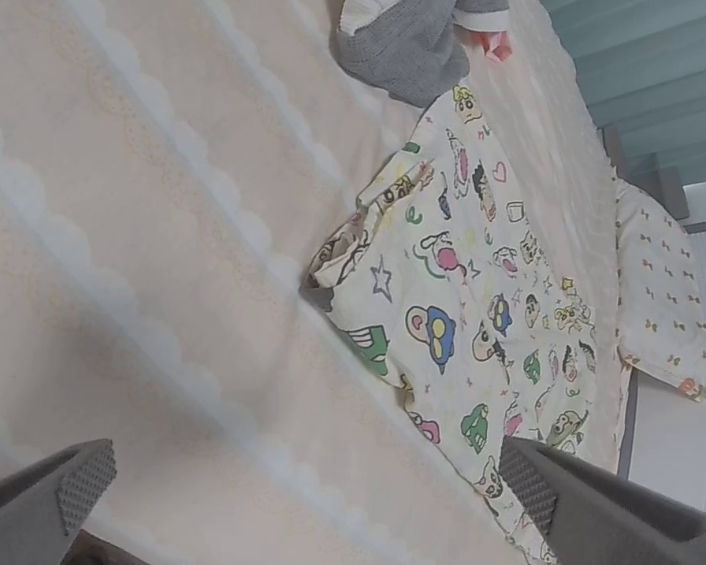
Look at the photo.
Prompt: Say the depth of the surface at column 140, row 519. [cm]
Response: 15.5 centimetres from the camera.

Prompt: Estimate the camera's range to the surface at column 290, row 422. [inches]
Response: 8.5 inches, roughly.

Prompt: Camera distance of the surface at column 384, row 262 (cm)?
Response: 24.1 centimetres, roughly.

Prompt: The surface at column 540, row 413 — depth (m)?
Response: Around 0.499 metres.

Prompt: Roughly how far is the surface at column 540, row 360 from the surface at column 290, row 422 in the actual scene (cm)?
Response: My estimate is 40.0 centimetres.

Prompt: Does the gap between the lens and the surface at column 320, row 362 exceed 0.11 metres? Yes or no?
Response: Yes.

